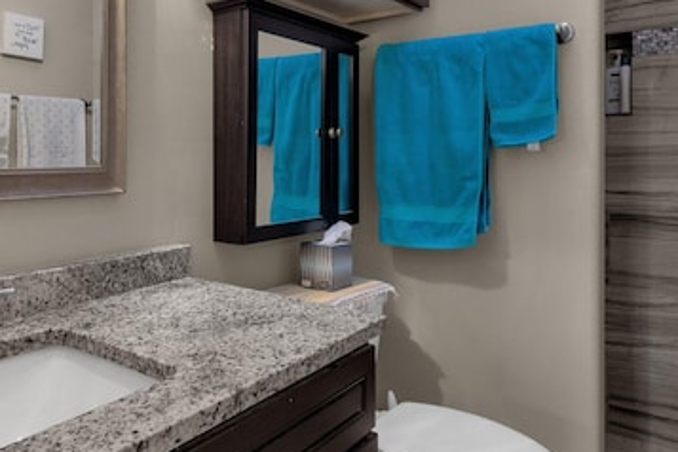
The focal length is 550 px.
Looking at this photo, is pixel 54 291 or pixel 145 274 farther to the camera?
pixel 145 274

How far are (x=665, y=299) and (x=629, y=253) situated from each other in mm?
217

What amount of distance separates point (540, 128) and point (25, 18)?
148 centimetres

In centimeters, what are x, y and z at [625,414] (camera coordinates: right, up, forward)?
(119, -79, 272)

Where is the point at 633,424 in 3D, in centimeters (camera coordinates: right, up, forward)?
(121, -82, 271)

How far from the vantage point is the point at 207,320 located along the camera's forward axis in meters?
1.02

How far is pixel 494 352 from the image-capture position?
2040mm

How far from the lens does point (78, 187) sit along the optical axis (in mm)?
1104

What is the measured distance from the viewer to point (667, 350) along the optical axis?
2.63m

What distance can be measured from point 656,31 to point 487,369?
1.62 metres

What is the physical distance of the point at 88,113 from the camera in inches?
43.9

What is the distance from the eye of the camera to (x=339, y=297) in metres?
1.67

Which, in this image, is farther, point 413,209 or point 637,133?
point 637,133

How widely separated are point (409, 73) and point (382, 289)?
75 cm

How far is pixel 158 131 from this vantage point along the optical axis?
4.28ft

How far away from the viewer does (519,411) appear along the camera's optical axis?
79.6 inches

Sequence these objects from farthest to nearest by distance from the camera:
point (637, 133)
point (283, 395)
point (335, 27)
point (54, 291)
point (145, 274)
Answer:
point (637, 133), point (335, 27), point (145, 274), point (54, 291), point (283, 395)

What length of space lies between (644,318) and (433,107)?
142 centimetres

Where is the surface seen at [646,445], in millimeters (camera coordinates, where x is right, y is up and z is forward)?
(1247, -896, 2680)

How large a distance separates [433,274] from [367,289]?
42cm

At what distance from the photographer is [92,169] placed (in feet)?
3.70

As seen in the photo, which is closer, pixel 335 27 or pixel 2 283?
pixel 2 283

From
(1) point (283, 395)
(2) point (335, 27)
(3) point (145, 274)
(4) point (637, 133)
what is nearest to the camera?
(1) point (283, 395)
